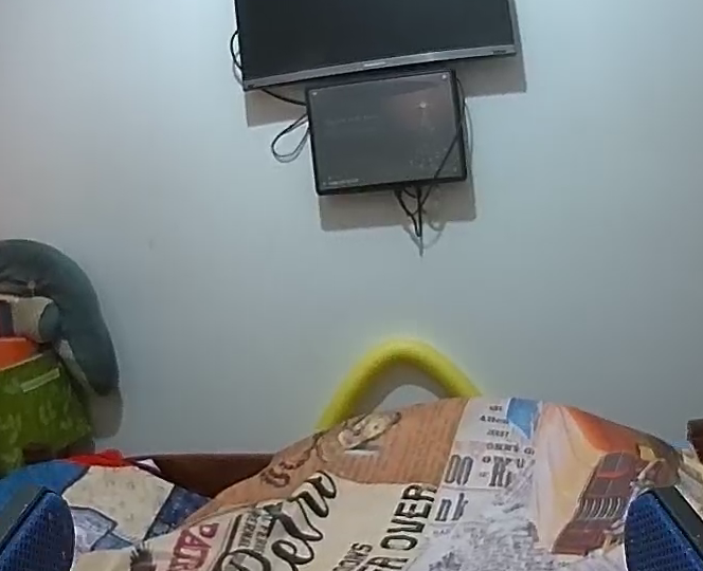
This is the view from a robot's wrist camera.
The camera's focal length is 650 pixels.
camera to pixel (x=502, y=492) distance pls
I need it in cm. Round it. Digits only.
77
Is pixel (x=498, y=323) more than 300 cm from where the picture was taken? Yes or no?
No.
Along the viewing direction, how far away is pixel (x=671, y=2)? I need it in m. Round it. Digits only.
1.51
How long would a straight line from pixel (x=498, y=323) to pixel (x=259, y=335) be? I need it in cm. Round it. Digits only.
67
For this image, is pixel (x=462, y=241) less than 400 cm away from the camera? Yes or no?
Yes.
